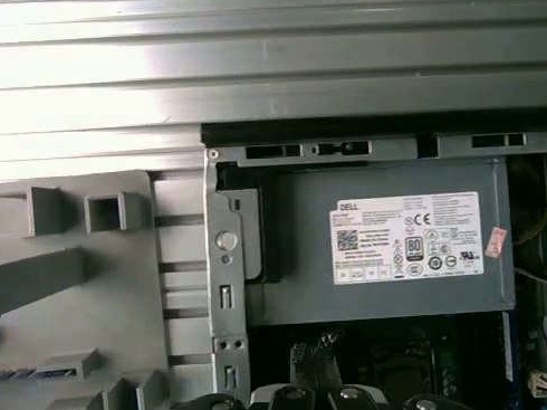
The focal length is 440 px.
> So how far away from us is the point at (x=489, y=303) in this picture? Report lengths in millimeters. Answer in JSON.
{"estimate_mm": 225}
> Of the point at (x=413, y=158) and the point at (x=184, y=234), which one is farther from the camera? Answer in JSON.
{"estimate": "point at (x=184, y=234)"}
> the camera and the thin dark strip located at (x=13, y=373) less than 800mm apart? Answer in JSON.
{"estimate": true}
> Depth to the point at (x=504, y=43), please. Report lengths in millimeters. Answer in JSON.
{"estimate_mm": 378}
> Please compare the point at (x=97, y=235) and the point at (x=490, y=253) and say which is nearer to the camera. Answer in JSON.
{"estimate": "point at (x=490, y=253)"}
